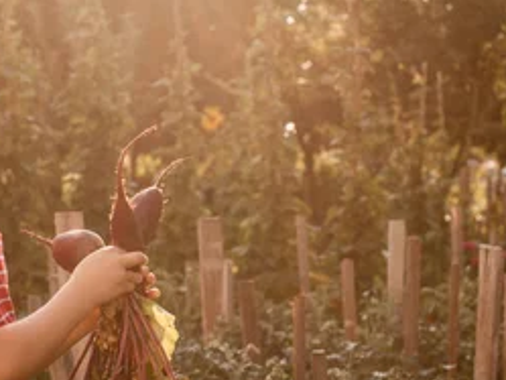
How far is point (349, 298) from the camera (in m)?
4.965
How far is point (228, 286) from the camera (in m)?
5.078
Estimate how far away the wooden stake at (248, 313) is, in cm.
429.7
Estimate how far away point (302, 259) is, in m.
5.883
